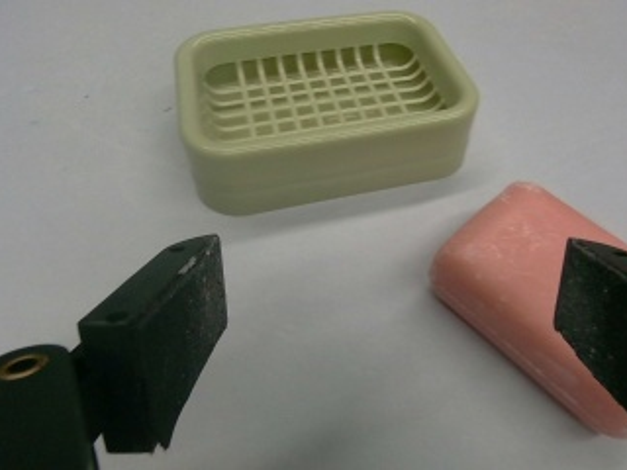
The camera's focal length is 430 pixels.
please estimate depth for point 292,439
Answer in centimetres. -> Approximately 13.0 centimetres.
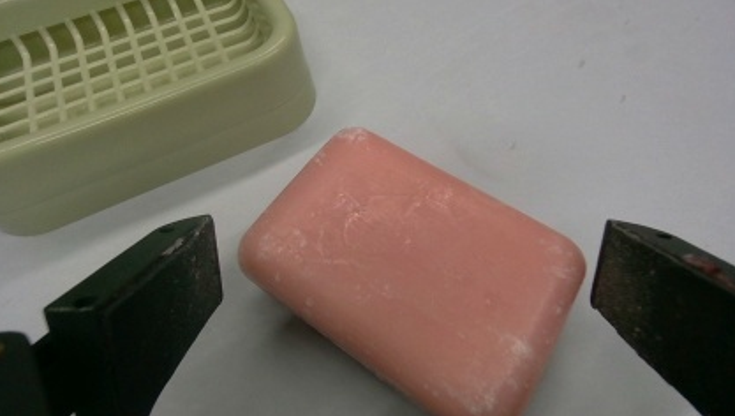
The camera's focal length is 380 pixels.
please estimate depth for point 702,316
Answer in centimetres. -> Approximately 6.3 centimetres.
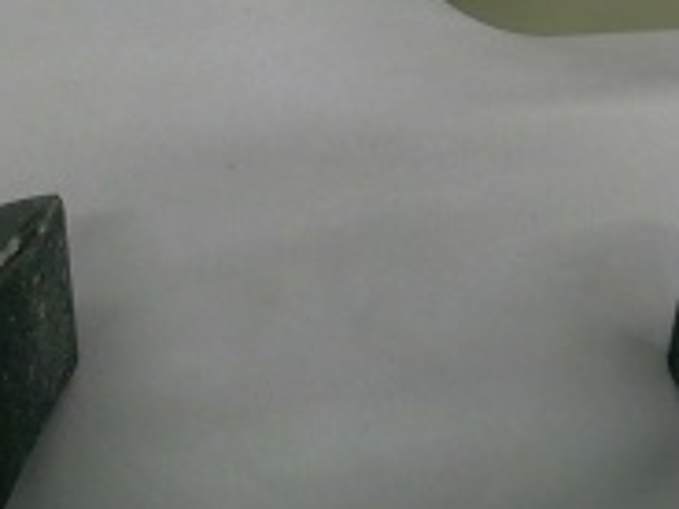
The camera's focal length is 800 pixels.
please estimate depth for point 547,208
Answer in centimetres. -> Approximately 11.3 centimetres.
